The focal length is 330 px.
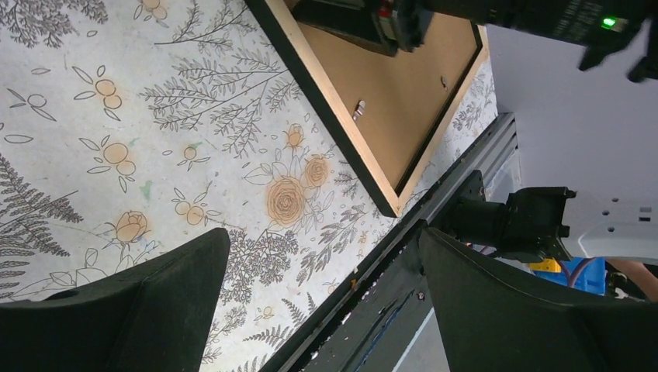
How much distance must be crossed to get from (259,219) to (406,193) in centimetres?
18.2

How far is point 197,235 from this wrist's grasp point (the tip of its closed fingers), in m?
0.118

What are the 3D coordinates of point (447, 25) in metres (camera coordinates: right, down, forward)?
(0.152, -0.213, 0.431)

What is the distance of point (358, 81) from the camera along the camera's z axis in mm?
318

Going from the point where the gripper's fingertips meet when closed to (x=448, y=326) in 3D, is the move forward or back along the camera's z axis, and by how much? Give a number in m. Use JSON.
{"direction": "back", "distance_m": 0.034}

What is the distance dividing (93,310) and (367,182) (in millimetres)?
294

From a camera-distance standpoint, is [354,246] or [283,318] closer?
[283,318]

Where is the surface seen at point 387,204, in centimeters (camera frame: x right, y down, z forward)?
(6.1, 1.6, 35.7)

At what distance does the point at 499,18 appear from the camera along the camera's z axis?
184 mm

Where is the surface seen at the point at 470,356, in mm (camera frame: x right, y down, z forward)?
(41, 50, 98)

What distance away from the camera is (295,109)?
28.0cm

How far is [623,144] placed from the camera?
0.582 metres

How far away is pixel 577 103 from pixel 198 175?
66.2 cm

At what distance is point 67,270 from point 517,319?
211 millimetres

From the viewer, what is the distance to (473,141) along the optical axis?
0.542 metres

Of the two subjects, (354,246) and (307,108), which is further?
(354,246)

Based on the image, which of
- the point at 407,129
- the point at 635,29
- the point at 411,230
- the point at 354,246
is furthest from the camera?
the point at 411,230

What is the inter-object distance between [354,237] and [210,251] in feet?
0.752

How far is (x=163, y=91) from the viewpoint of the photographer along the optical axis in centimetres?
20.6

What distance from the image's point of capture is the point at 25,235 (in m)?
0.165

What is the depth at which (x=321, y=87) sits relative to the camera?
0.917ft

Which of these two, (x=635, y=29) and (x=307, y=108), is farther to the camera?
(x=307, y=108)

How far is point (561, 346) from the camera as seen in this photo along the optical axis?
0.198 feet

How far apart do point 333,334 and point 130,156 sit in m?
0.241

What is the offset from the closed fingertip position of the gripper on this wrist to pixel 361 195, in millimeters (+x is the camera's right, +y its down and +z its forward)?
(35, -12, 199)

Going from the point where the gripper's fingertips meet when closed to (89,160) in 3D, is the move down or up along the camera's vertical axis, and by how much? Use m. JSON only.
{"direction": "up", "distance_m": 0.035}

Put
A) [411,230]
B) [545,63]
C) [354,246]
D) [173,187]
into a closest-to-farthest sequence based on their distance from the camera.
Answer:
1. [173,187]
2. [354,246]
3. [411,230]
4. [545,63]
